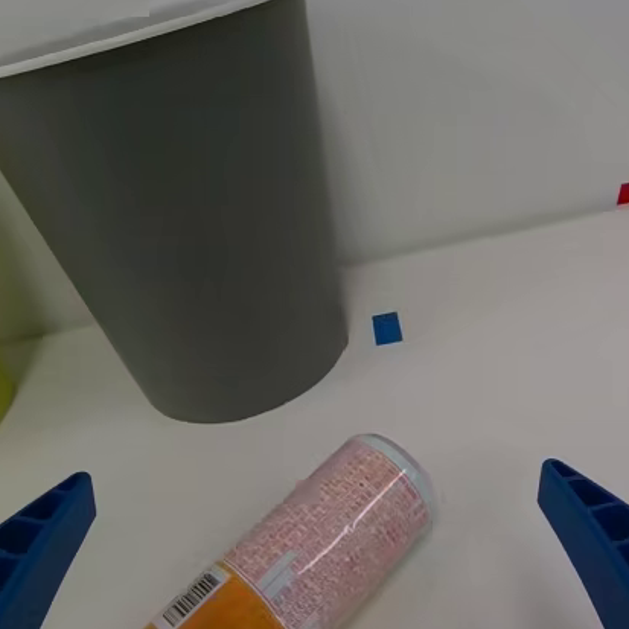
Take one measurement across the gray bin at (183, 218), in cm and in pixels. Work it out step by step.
Physical size ≈ 28.4 cm
Edges: (123, 19), (217, 421)
Size in the image = √((217 − 123)² + (421 − 19)²) = 413 px
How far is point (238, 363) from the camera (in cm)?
36.0
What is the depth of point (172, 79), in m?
0.260
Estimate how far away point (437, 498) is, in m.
0.297
